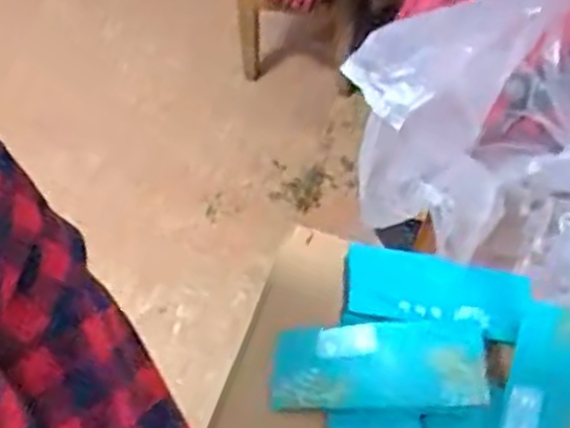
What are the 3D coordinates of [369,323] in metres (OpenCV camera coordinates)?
(0.055, 0.071, 0.499)

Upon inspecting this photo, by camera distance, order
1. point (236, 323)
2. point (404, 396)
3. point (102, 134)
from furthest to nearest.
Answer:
point (102, 134)
point (236, 323)
point (404, 396)

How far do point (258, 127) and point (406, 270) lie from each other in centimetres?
98.5

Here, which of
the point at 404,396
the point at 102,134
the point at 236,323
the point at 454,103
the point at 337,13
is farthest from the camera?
the point at 102,134

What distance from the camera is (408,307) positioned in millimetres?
512

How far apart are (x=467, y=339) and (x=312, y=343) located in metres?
0.098

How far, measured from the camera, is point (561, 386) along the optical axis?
477 millimetres

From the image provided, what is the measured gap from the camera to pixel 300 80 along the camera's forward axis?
1584 mm

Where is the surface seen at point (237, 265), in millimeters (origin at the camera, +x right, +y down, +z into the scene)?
(-82, 88, 1319)

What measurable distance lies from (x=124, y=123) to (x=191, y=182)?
0.726 ft

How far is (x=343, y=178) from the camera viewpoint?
1.405 meters

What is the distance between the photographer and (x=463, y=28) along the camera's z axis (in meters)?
0.595

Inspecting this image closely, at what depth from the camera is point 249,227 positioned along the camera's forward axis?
1354 millimetres

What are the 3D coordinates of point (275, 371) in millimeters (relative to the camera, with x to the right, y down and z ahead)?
(-6, 102, 498)

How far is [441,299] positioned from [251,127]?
39.14 inches

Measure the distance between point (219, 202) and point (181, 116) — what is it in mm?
238

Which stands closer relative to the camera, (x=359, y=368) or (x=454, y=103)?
(x=359, y=368)

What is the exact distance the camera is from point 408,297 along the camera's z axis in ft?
1.687

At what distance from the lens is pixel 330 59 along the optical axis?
4.976 feet

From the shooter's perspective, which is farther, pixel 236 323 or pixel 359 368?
pixel 236 323

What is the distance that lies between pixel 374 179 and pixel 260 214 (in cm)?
74.3

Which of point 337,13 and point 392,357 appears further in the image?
point 337,13

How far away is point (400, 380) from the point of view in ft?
1.584
